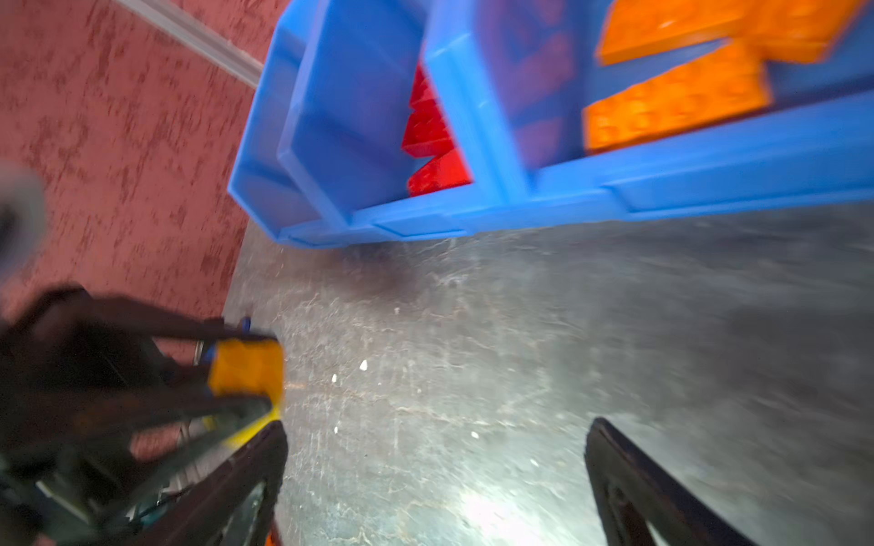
**If the gripper needs to retreat from the yellow block at (247,362), does it go left or right from the camera's viewpoint?
Options: left | right**
right

**Sweeping right in the camera image, does the gripper travel toward or away from the orange two-by-four brick at (714,88)?
Options: away from | toward**
toward

**Would you need to add to the yellow block at (247,362)'s x-coordinate to reach the centre's x?
Options: no | yes**
yes

**If the gripper must move away from the orange two-by-four brick at (714,88), should it shift right or left in this view?
Options: left | right**
left

